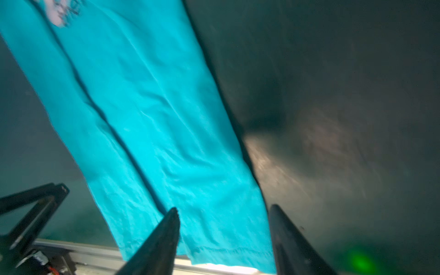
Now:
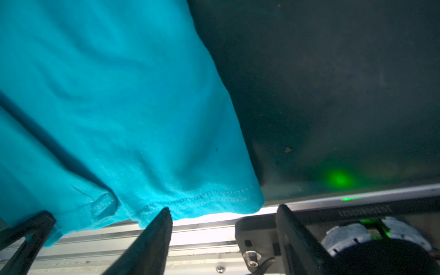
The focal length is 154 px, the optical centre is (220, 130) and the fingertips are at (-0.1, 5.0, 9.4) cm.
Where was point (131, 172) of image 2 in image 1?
[192, 222]
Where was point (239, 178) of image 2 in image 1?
[263, 244]
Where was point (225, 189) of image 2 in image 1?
[253, 250]
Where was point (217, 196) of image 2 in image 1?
[247, 253]
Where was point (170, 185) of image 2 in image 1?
[216, 236]
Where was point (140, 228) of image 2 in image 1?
[192, 264]
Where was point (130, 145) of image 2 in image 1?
[195, 205]
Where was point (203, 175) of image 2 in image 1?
[239, 235]
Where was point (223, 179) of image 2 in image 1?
[252, 242]
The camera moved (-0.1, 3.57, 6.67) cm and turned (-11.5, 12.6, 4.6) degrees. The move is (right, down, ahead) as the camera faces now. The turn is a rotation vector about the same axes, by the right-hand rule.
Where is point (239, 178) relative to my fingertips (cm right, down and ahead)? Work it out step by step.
Match in image 1: (263, 244)
Lens distortion: small, but non-square pixels can throw off triangulation
Estimated depth ≈ 10.0 cm
Right of the camera ≈ 1.3 cm
Down from the camera ≈ 2.9 cm
From the fingertips = (right, down, depth) − fingertips = (1.3, 2.9, 10.0) − (-0.1, 5.0, 9.4) = (1.4, -2.1, 0.6) cm
Would closing now pinch that exact spot? maybe
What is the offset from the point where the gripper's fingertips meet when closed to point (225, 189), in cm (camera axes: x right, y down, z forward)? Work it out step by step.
Match in image 1: (253, 250)
Lens distortion: small, but non-square pixels can throw off triangulation
Estimated depth ≈ 10.3 cm
Right of the camera ≈ 0.4 cm
Down from the camera ≈ 3.7 cm
From the fingertips = (right, down, depth) − fingertips = (0.4, 3.7, 10.3) − (-0.1, 5.0, 9.4) = (0.5, -1.3, 0.9) cm
Would closing now pinch that exact spot? maybe
